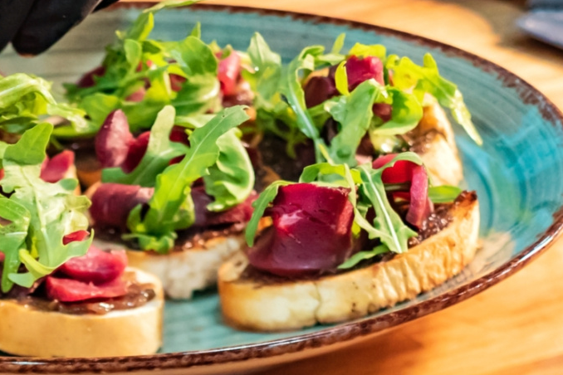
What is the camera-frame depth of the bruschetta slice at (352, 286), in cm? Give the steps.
Opposite edges: (221, 308), (478, 235)
Actual size parallel to the image plane ≈ 7.9 cm
Size in the image = √((478 - 221)² + (308 - 235)²) = 267 px
Focal length ≈ 3460 px
Distance = focal length × actual size / size in the image = 3460 × 7.9 / 267 = 102.4 cm
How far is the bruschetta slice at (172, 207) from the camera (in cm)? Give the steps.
Opposite edges: (172, 106), (172, 298)
Actual size parallel to the image plane ≈ 5.9 cm
Size in the image = 298 - 106 = 192 px
Distance = focal length × actual size / size in the image = 3460 × 5.9 / 192 = 106.3 cm
